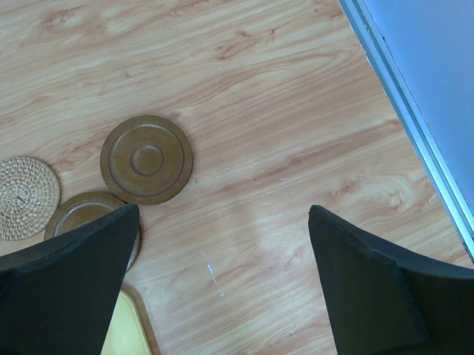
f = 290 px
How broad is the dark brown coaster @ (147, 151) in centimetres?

Approximately 11.0 cm.

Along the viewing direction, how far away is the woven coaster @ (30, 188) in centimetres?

Approximately 34.0 cm.

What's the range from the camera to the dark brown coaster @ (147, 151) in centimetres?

Approximately 34.6 cm.

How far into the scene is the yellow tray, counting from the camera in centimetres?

Approximately 31.9 cm.

